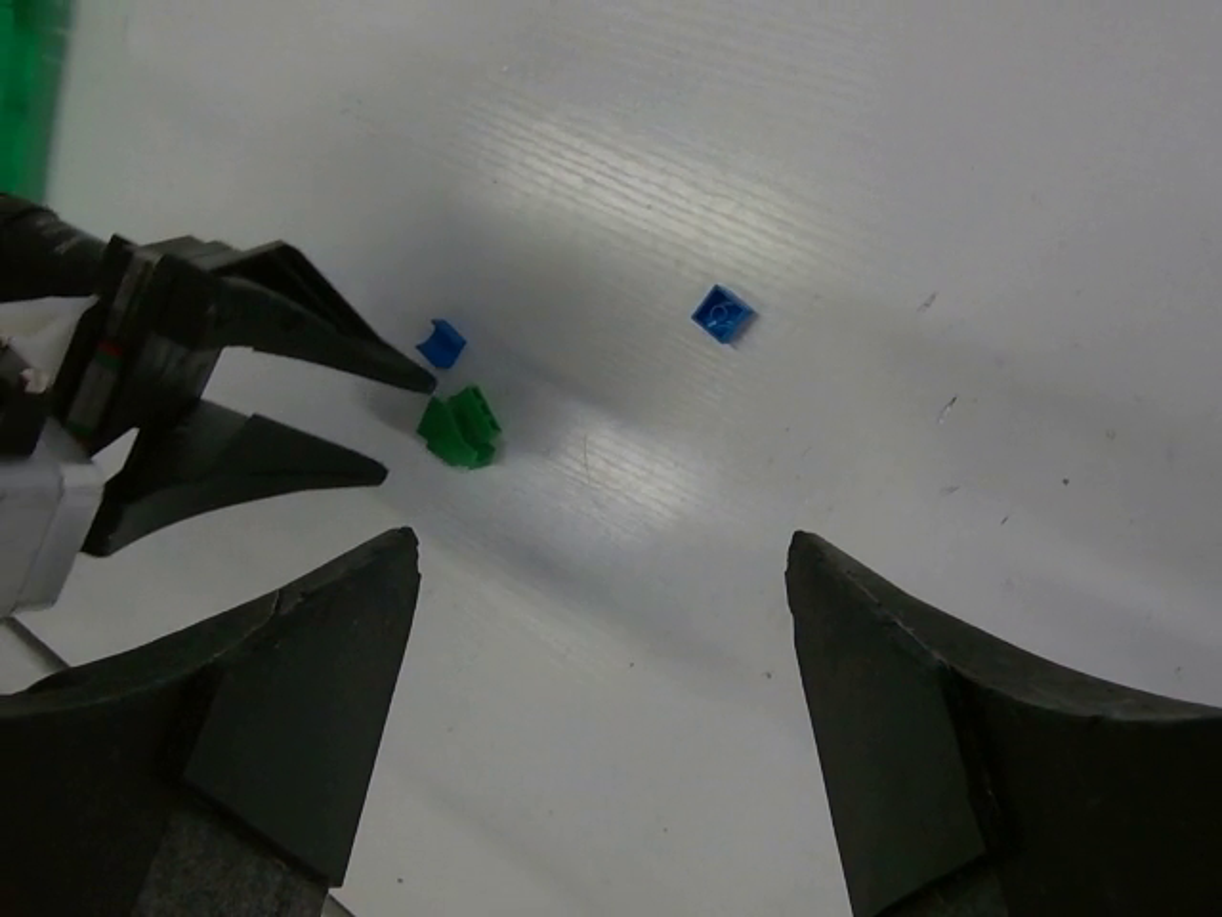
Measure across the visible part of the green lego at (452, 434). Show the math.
Physical size ~ 3.2 cm
Edges: (428, 447), (493, 414)
Size in pixels = sqrt((493 - 428)**2 + (447 - 414)**2) = 73 px
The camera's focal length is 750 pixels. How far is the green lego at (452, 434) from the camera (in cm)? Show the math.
Distance from the camera = focal length * physical size / size in pixels = 750 * 3.2 / 73 = 32.9 cm
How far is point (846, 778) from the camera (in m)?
0.107
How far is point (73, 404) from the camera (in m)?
0.205
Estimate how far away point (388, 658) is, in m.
0.132
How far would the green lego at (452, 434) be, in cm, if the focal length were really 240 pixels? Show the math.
Distance from the camera = focal length * physical size / size in pixels = 240 * 3.2 / 73 = 10.5 cm
